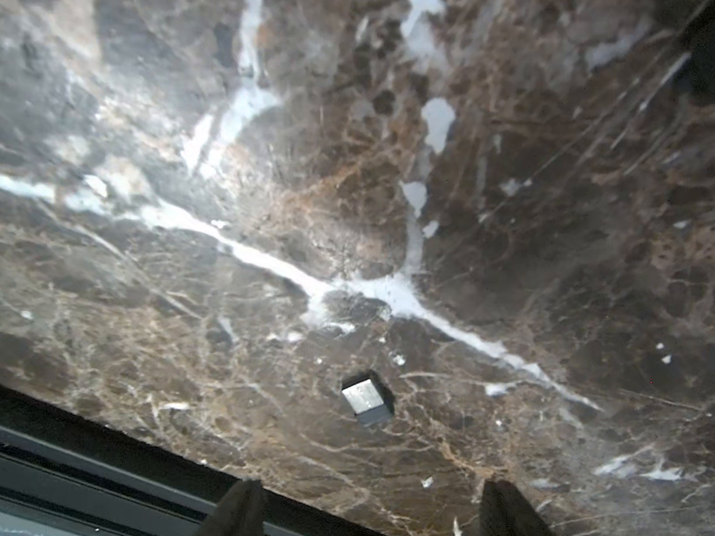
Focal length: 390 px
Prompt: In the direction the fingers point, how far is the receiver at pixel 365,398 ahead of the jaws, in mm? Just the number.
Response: 48

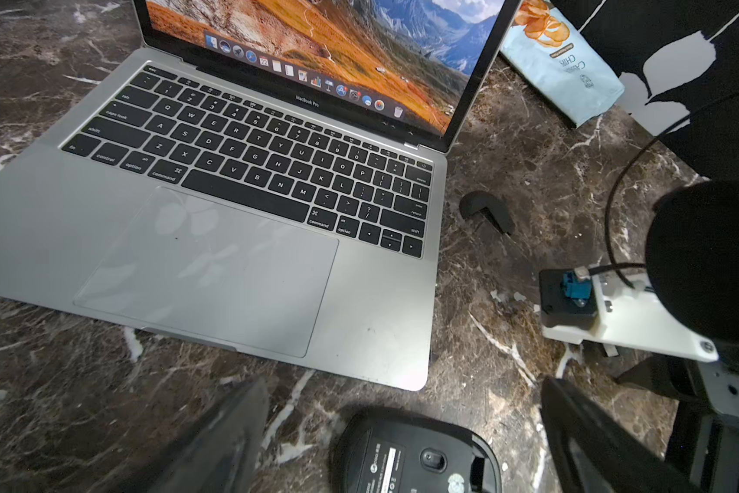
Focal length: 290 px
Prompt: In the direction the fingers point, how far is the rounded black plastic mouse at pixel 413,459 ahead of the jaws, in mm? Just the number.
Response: 28

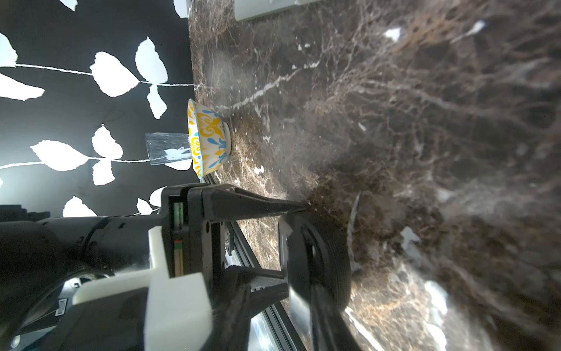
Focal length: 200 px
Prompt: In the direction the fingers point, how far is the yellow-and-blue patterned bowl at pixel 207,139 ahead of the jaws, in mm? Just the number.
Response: 215

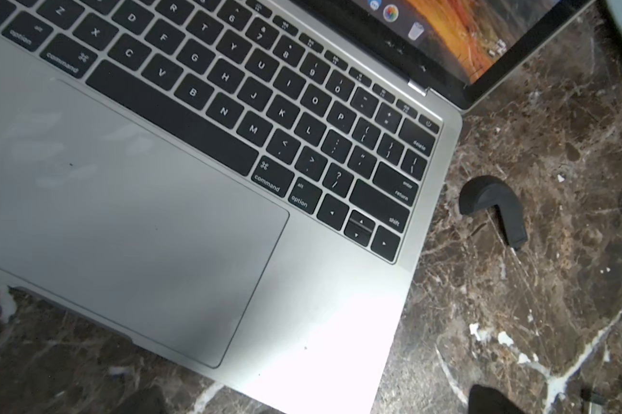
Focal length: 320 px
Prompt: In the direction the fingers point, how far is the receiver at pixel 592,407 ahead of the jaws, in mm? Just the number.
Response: 82

